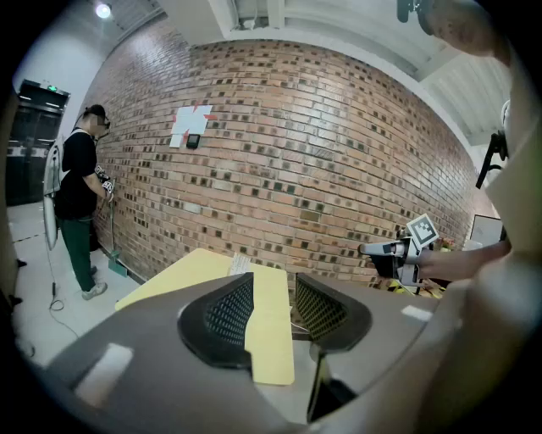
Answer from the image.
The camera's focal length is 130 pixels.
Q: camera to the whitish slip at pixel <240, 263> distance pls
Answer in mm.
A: I'd estimate 589 mm.
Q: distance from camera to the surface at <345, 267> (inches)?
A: About 30.2 in.
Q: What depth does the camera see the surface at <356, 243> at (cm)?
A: Maybe 73.7 cm.
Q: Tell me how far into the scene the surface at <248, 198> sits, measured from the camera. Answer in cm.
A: The surface at <248, 198> sits about 72.5 cm away.
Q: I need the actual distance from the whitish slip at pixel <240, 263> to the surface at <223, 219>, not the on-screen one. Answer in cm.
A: I'd say 29.9 cm.
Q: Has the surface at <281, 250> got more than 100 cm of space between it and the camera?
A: No.
